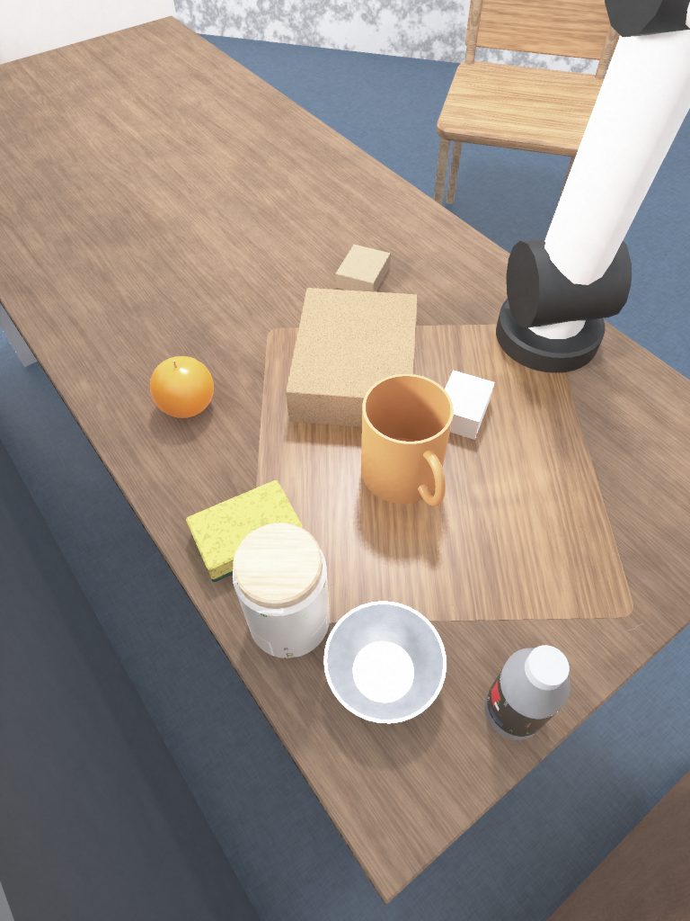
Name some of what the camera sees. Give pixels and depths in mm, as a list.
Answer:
- box (348,352): 770 mm
- mug (405,420): 731 mm

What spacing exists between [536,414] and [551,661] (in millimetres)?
373

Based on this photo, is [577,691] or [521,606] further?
[521,606]

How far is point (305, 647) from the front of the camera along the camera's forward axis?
594 mm

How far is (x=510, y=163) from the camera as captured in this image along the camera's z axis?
2439 millimetres

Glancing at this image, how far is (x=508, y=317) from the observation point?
2.724ft

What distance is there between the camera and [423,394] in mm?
687

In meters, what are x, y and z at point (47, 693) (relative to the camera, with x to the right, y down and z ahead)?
(-0.280, 0.220, 0.605)

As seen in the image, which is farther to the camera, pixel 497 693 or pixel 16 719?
pixel 497 693

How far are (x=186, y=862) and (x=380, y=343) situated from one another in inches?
26.24

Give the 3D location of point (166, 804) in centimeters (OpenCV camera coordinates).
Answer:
(-24.3, 46.8, 87.5)

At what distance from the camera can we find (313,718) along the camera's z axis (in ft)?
1.907

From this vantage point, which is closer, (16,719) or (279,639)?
(16,719)

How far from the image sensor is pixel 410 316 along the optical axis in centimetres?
80.5

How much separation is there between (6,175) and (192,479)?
741 millimetres

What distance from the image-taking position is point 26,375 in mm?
1826

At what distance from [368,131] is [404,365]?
218.6 cm

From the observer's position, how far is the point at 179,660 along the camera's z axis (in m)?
1.353
